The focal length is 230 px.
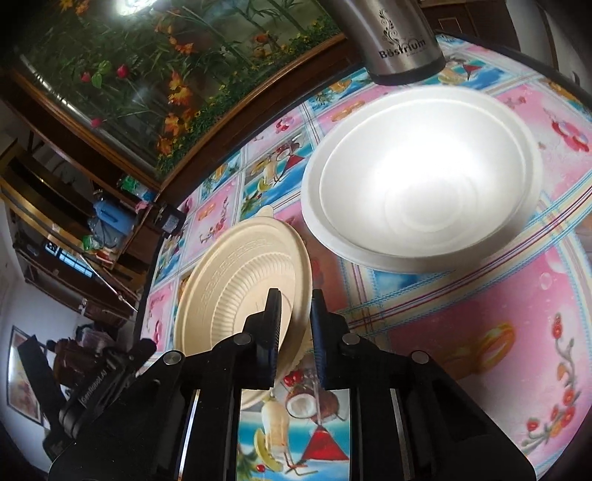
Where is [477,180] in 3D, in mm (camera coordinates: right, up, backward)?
(126, 42, -113)

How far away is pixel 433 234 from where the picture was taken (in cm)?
12.5

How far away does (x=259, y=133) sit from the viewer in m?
0.406

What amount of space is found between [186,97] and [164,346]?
107.9cm

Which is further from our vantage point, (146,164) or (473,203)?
(146,164)

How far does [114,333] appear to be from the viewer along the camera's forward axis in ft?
9.277

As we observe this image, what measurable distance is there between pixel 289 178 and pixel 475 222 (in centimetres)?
20.4

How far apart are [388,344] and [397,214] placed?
0.088 metres

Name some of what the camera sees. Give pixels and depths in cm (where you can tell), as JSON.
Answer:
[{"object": "cream plate", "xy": [236, 281], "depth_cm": 20.4}, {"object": "white bowl", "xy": [421, 178], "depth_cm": 14.7}, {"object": "steel flask", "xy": [399, 41]}, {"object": "table", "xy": [462, 333], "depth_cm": 8.8}]

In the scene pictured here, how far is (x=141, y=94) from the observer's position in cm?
78.8

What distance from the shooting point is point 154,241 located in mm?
1302

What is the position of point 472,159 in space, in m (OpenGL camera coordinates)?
(0.124, 0.057, -0.114)

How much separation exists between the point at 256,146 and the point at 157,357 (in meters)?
0.390

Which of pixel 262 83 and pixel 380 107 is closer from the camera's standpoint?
pixel 380 107

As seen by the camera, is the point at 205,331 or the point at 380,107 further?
the point at 205,331

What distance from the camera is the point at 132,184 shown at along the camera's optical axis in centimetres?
109.3

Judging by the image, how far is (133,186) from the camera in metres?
1.100

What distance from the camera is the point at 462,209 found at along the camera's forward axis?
4.63 inches
